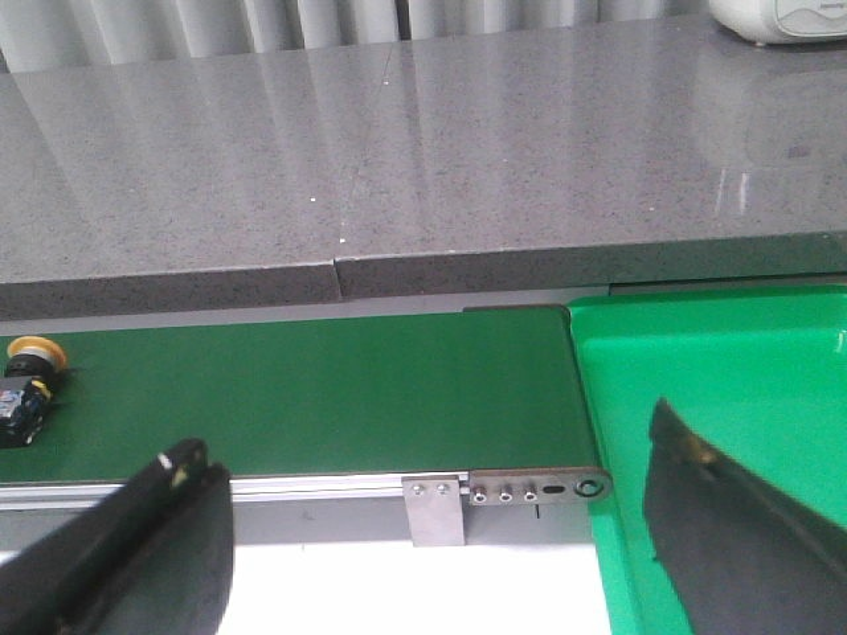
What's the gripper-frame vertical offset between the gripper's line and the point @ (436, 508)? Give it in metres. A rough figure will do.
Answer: 0.18 down
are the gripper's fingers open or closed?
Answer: open, with a gap between them
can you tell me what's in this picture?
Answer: a flat dark green surface with a metal rail along its front edge sits next to a bright green area, with a speckled grey stone-like slab behind it and two blurry dark gripper fingers in the foreground.
